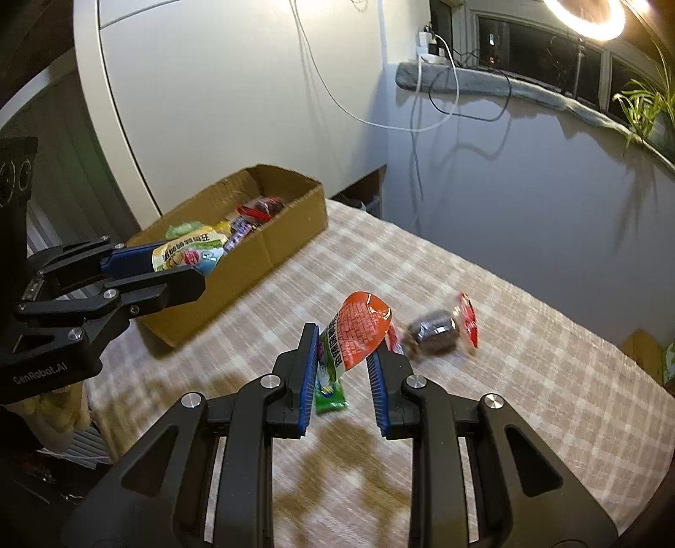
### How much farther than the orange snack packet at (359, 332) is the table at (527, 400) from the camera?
Estimated 5.7cm.

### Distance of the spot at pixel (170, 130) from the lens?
29.3cm, roughly.

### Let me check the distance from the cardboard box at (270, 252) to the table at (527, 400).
I get 29.8cm.

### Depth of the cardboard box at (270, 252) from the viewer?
Somewhere near 28.1cm.

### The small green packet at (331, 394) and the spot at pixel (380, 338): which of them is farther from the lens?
The small green packet at (331, 394) is further away.

